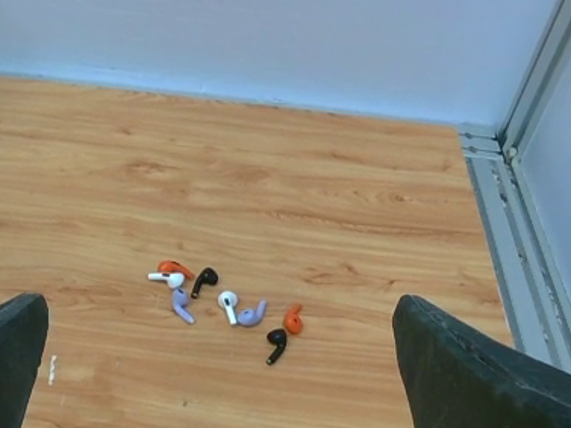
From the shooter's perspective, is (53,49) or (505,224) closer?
(505,224)

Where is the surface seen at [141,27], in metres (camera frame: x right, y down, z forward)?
(-0.178, -0.230, 0.723)

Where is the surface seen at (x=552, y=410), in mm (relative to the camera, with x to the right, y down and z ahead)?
(35, 26, 79)

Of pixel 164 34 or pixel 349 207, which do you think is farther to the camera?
pixel 164 34

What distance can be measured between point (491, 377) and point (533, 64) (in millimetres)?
718

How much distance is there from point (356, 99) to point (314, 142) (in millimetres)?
117

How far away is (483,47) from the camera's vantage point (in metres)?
0.726

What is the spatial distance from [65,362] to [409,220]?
14.29 inches

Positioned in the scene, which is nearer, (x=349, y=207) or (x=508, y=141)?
(x=349, y=207)

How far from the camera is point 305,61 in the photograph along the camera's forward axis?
746 mm

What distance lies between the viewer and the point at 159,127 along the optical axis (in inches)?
27.26

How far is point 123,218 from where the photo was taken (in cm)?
57.3

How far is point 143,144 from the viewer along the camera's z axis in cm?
66.4

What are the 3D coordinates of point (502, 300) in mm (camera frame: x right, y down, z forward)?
(200, 80, 556)

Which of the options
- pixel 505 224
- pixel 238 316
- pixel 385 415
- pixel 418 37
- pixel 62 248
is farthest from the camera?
pixel 418 37

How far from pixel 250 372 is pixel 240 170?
25.7 cm

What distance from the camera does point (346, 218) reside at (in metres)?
0.611

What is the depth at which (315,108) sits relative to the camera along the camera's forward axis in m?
0.773

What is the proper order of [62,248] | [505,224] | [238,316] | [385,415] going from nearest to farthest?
1. [385,415]
2. [238,316]
3. [62,248]
4. [505,224]

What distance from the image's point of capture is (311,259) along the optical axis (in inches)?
22.16

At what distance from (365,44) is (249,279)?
0.353 meters

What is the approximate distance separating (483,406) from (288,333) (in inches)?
15.93

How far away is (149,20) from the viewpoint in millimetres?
717
